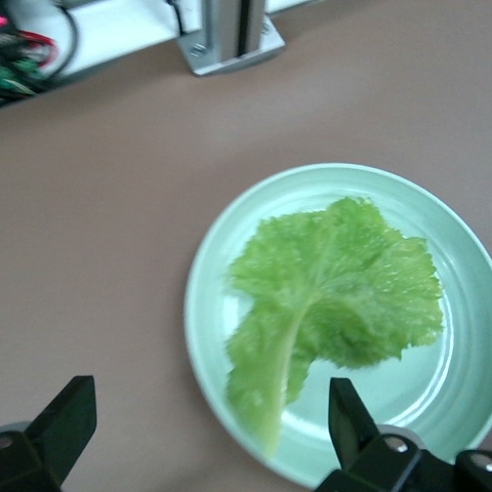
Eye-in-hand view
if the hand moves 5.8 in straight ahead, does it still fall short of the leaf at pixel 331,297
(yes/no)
No
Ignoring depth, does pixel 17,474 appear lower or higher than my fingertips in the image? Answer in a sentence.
In the image, pixel 17,474 appears lower than the fingertips.
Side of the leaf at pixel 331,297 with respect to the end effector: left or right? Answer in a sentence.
To line up with the leaf at pixel 331,297, the gripper must shift right.
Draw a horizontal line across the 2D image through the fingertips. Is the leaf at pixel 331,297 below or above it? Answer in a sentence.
In the 2D image, the leaf at pixel 331,297 is above the fingertips.
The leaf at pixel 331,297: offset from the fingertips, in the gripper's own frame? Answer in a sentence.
The hand-frame displacement from the fingertips to the leaf at pixel 331,297 is 2.7 in right, 1.0 in up and 3.3 in forward.
